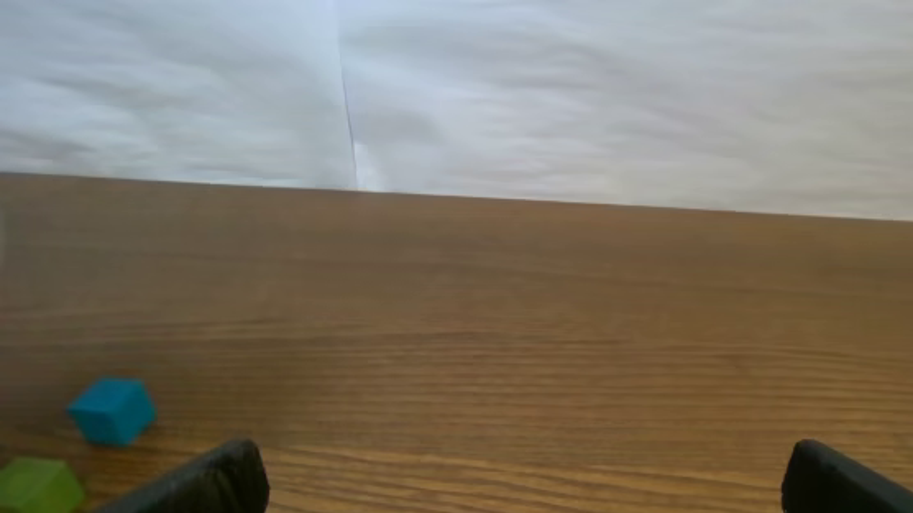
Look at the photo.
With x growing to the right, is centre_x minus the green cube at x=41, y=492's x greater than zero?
yes
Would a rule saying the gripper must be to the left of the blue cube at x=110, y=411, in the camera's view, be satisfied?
no
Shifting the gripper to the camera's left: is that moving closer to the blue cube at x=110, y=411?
yes
